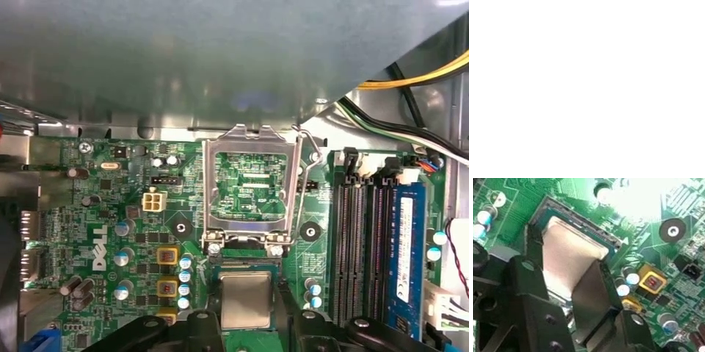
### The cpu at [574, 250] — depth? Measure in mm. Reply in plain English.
I'd estimate 160 millimetres.

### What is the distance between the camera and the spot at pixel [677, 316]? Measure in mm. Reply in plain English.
Roughly 194 millimetres.

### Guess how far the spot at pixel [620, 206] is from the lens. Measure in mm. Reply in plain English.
It's about 162 millimetres away.

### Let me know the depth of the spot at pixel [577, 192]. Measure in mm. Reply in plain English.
About 156 millimetres from the camera.

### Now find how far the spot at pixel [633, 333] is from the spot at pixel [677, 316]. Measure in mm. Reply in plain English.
84 millimetres

